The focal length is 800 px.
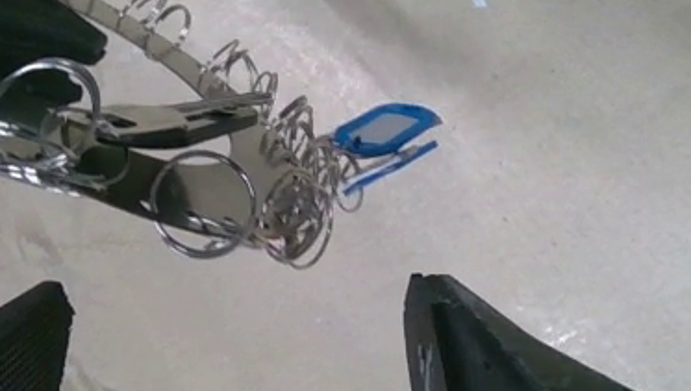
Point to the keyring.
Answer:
[202,204]

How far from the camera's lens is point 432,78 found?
1.016 ft

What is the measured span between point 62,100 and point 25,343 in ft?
0.20

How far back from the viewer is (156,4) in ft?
1.15

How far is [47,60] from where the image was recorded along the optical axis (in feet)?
0.53

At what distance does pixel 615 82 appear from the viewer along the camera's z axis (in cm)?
28.5

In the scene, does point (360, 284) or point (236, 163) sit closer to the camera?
point (236, 163)

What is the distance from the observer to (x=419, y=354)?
0.14 meters

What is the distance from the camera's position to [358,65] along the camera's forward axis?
32.0 cm

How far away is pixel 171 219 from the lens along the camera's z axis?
156 mm

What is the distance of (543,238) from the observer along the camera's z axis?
0.31m

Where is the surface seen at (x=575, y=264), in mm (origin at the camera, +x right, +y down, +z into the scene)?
(86, 25, 308)

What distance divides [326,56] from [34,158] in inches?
7.67

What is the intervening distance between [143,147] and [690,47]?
7.85 inches

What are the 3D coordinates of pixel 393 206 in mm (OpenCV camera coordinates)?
(19, 4, 331)

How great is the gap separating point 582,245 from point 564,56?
0.07 meters

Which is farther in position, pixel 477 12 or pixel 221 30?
pixel 221 30

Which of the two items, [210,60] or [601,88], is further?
[210,60]

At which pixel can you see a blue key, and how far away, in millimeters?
(384, 130), 323 millimeters
